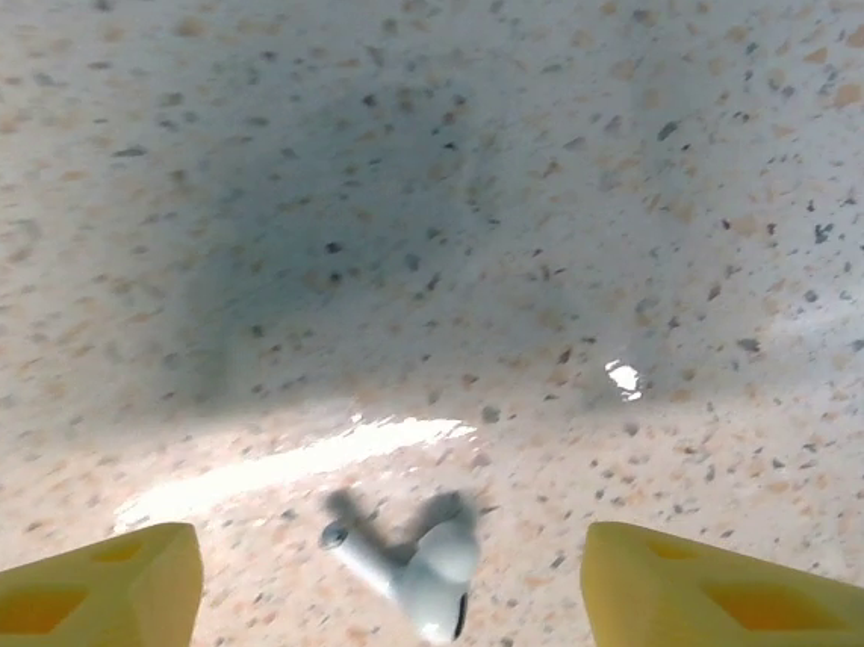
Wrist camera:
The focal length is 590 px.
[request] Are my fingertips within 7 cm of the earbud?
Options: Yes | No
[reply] Yes
